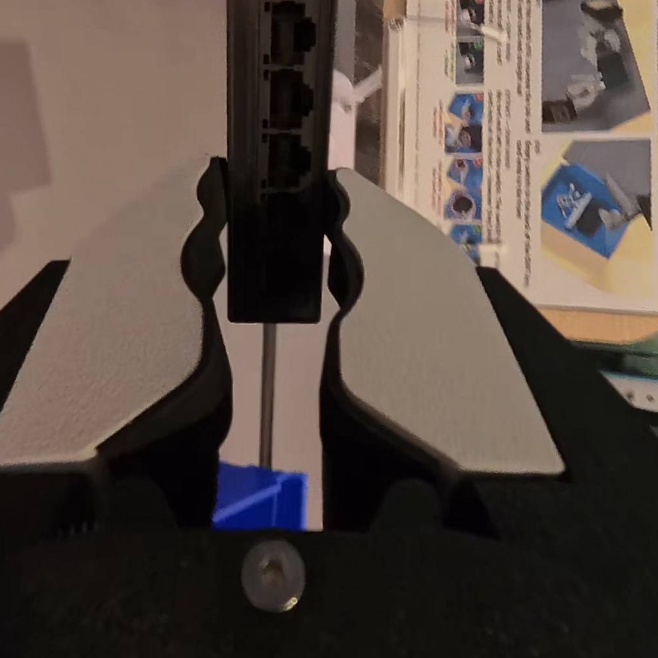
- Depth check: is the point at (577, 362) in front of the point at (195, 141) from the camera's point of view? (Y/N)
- Y
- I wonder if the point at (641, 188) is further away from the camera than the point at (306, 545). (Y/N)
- Y
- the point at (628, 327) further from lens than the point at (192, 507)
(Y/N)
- Y
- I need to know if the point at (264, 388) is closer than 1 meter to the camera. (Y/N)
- Y
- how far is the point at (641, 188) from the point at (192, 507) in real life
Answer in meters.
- 0.410 meters
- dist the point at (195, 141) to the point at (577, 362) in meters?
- 0.406 meters
